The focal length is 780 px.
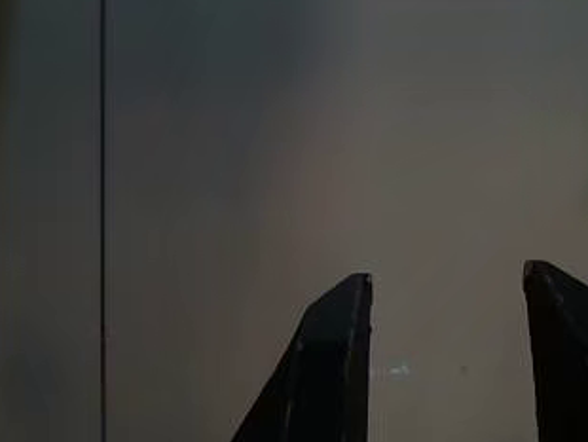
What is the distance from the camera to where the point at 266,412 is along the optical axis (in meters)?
0.083

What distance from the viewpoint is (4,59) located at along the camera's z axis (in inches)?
25.51

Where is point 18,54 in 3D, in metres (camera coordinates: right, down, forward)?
(-0.219, -0.134, 0.648)

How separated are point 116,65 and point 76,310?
0.197m

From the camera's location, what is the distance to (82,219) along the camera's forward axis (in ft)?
2.090

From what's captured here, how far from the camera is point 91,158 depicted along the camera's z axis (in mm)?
641

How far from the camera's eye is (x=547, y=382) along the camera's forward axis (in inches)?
3.60

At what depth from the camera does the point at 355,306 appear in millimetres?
97

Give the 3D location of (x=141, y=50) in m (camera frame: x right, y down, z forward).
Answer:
(-0.123, -0.139, 0.646)

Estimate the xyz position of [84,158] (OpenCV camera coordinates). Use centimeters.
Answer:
(-16.5, -5.0, 64.1)

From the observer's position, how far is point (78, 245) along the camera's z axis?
635 mm

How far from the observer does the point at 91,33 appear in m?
0.648

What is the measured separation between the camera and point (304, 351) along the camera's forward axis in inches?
3.45
